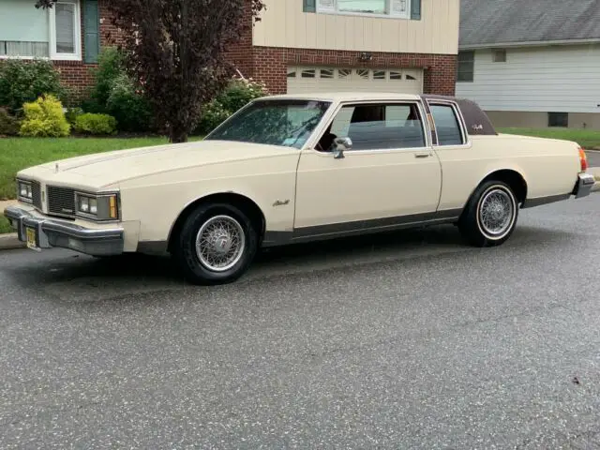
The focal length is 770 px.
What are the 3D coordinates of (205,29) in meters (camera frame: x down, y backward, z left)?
(-2.43, -9.59, 1.17)

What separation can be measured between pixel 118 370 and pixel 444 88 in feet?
60.8

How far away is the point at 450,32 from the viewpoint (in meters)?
21.3

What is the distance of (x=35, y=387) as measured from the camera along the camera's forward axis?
13.7 feet

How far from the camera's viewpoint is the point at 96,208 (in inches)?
231

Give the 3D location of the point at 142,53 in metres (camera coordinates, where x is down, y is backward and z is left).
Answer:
(-2.16, -9.73, 1.99)

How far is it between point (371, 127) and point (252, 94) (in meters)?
10.4

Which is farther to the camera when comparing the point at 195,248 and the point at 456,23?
the point at 456,23

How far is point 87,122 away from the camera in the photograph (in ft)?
53.0

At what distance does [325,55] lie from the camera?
64.7 ft

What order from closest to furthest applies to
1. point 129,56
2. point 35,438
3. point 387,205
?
point 35,438 → point 387,205 → point 129,56

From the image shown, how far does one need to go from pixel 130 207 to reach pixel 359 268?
230 cm

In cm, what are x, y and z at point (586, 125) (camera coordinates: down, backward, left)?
(-354, -2738, -1017)

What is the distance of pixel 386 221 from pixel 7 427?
173 inches

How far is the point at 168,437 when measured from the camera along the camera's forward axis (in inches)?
142

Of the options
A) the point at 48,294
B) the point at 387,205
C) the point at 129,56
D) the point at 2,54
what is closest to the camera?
the point at 48,294

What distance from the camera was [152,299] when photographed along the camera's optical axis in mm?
6008

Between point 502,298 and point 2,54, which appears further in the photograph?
point 2,54

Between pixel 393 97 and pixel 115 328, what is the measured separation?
370 centimetres

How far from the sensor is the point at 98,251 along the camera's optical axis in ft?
19.3

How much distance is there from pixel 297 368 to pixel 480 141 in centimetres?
440

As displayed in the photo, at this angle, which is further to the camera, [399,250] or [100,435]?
[399,250]

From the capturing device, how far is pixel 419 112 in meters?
7.68
